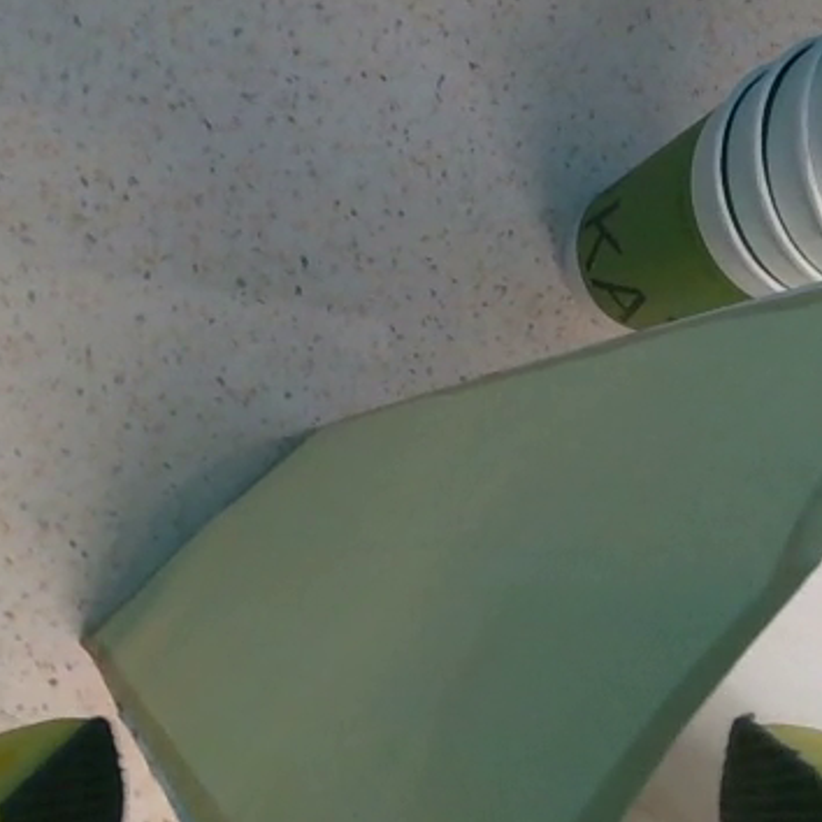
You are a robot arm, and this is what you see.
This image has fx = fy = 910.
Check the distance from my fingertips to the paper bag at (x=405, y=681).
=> Looks like 0.8 inches.
